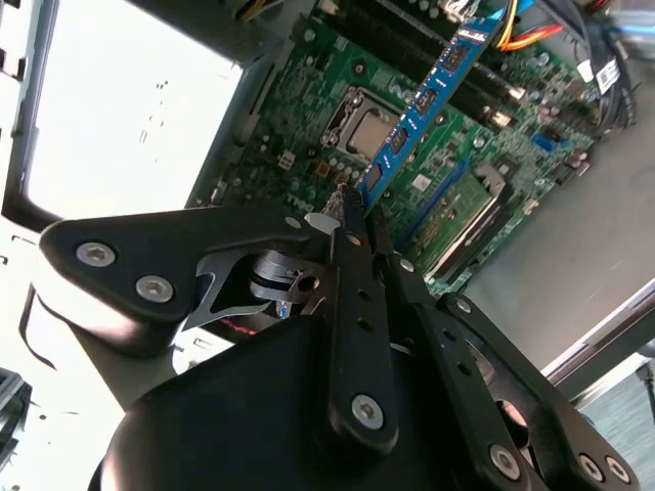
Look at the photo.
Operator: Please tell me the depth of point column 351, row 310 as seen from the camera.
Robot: It's roughly 3.5 inches from the lens.
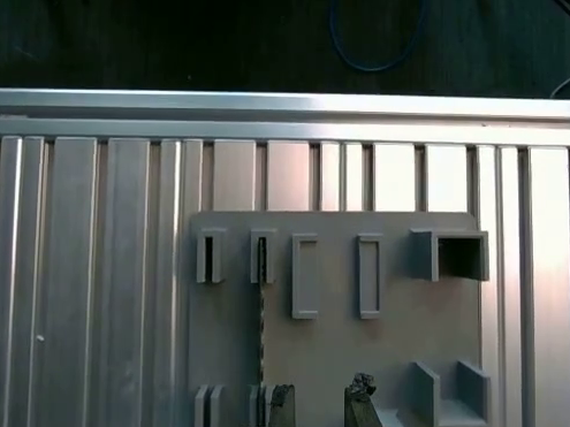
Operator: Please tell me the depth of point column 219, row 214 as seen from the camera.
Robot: It's roughly 13.0 inches from the lens.
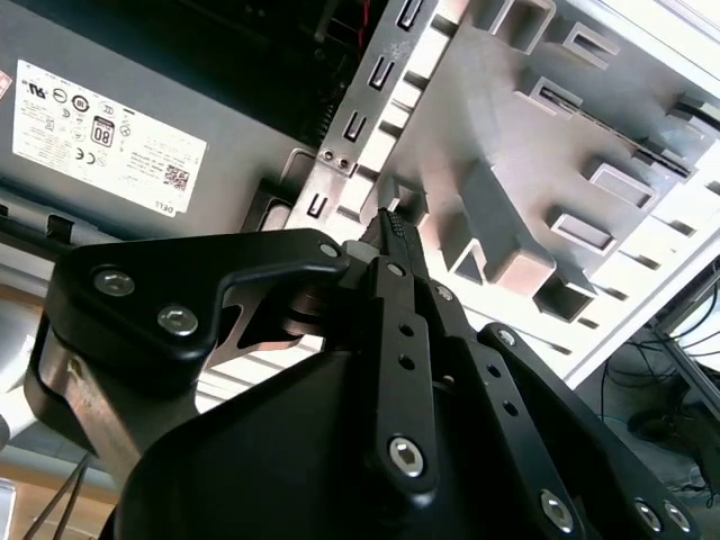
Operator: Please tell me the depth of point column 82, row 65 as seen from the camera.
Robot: It's roughly 6.9 inches from the lens.
